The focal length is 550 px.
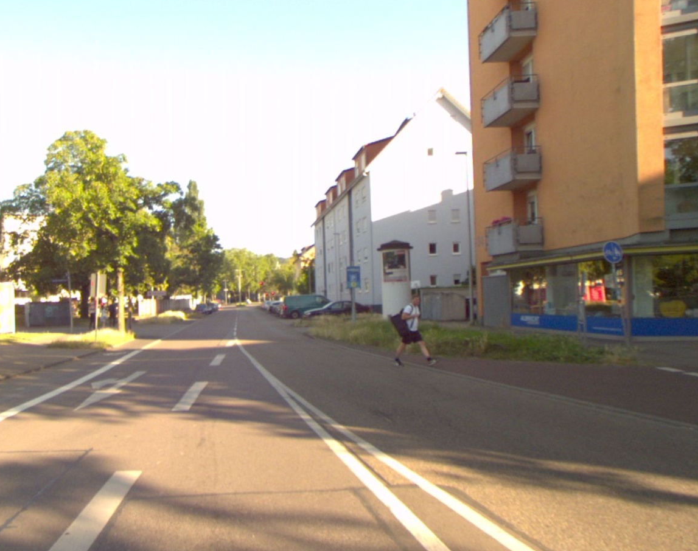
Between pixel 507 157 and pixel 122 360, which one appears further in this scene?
pixel 507 157

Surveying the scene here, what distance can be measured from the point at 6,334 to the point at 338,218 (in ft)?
149

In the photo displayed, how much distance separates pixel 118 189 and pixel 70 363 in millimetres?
9003

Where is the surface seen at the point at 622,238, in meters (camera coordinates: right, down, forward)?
(7.75, -1.05, 19.50)

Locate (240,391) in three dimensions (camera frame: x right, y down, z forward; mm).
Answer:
(-2110, 2186, 10105)

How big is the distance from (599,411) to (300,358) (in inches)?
336

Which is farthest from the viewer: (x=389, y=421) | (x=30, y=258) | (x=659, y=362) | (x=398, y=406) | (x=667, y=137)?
(x=30, y=258)

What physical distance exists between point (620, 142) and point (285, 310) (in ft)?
98.1

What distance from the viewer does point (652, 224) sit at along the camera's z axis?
58.3ft

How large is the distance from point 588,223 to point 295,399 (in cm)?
1495

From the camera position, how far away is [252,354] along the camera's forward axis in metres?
17.3

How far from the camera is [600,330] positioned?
20.1 metres

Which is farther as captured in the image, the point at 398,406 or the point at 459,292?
the point at 459,292

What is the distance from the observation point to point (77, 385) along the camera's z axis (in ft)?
36.1

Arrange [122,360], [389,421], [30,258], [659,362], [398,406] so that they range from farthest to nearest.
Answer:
[30,258] → [122,360] → [659,362] → [398,406] → [389,421]

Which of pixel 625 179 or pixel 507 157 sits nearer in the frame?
pixel 625 179

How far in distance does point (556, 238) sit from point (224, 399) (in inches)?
668

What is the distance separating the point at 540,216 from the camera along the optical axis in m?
24.0

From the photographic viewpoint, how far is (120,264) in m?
24.7

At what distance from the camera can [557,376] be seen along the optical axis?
12838 mm

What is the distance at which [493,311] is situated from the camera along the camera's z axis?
28255 mm

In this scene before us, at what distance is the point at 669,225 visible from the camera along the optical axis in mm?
17756

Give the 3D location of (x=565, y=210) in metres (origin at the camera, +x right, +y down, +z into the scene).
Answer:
(7.14, -2.21, 22.40)
